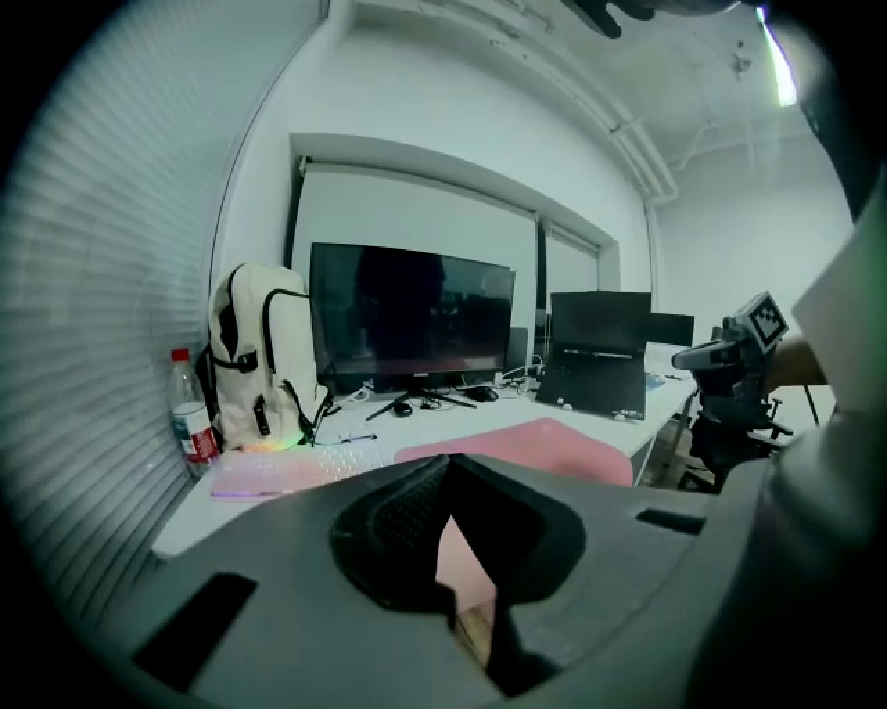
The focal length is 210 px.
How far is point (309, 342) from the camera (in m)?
0.46
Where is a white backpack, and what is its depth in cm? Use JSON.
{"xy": [272, 399], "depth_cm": 33.4}
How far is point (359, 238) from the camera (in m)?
0.79
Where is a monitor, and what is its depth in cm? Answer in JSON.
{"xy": [392, 310], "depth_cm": 55.7}
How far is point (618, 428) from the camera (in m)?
0.48
